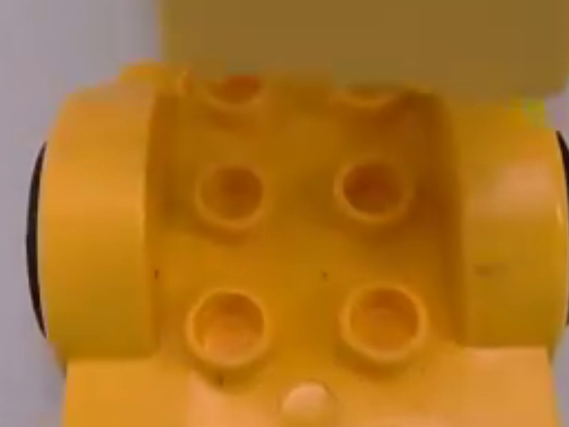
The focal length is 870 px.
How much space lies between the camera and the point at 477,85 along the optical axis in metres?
0.06

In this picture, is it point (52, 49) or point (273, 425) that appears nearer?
point (273, 425)

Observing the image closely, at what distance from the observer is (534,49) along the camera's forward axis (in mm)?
61

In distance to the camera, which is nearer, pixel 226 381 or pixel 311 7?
pixel 311 7

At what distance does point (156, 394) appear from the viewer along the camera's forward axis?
9.0 centimetres

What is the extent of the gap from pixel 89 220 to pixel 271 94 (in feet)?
0.10

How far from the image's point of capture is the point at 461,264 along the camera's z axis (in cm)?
9.0

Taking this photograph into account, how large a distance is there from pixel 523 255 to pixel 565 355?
3.1 centimetres

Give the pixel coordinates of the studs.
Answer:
(375, 193)

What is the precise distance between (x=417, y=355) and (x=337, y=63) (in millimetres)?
38

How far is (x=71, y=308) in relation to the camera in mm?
90

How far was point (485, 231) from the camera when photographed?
0.293 feet

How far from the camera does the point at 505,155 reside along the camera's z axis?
9.1 centimetres

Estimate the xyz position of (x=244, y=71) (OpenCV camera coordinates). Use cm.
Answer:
(-0.3, -1.0, 6.4)

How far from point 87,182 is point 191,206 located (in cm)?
1.3

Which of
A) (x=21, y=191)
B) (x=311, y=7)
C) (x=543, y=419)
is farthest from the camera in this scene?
(x=21, y=191)

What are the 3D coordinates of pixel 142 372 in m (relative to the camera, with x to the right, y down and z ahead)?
(-0.015, 0.016, 0.091)

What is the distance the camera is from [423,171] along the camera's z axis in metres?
0.10
